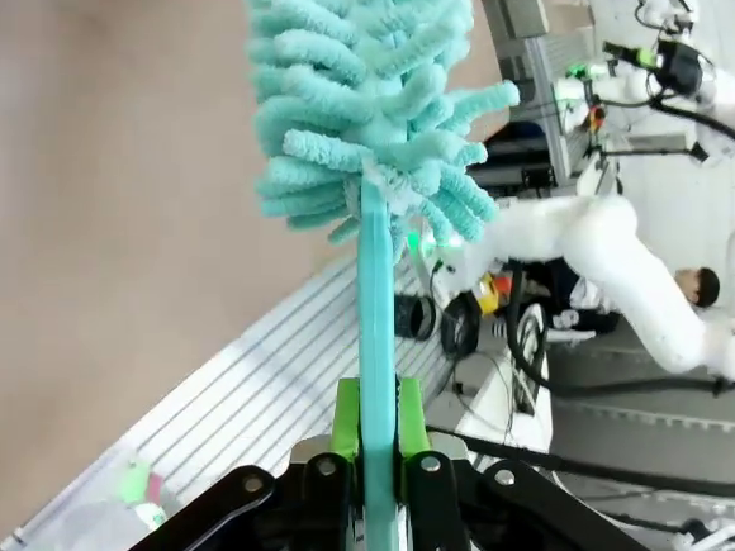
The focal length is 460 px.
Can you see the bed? no
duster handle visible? yes
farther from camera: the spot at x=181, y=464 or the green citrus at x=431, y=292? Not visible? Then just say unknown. unknown
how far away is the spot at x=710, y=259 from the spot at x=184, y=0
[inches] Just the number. 144.3
